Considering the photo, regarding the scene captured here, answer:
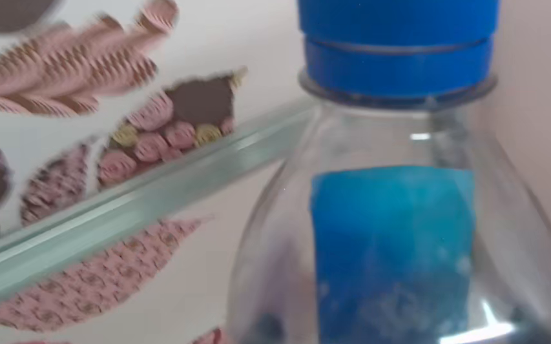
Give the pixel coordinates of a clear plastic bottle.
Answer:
(397, 250)

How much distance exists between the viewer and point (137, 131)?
397mm

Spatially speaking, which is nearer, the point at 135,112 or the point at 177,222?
the point at 135,112

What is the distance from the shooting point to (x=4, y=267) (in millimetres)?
374

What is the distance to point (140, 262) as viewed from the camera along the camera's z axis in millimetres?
465

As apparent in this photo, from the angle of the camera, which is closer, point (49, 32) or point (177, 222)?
point (49, 32)

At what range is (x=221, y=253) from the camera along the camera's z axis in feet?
1.623

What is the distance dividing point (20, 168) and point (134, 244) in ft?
0.364

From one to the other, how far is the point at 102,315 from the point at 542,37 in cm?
45.7

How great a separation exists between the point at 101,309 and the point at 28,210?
118 millimetres

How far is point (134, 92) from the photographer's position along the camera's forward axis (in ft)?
1.244

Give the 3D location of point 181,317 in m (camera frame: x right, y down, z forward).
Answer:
(-0.085, 0.131, 0.514)

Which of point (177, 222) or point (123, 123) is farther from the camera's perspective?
point (177, 222)

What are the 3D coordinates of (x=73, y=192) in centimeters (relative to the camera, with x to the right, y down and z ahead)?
(-15.0, 0.9, 40.7)

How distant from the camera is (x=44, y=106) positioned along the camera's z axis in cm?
36.5

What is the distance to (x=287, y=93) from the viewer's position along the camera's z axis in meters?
0.422

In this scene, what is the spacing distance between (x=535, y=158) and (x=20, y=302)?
0.463 metres

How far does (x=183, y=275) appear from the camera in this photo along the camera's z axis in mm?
491
